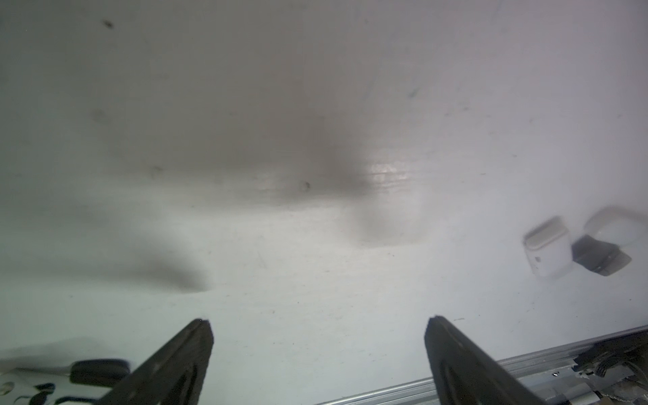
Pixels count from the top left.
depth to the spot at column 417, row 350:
0.196 metres
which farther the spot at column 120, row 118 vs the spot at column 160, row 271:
the spot at column 160, row 271
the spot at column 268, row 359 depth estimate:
0.156 metres
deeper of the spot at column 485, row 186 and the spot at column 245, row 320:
the spot at column 245, row 320
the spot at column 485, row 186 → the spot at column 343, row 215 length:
0.064 metres
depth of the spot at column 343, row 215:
0.094 metres
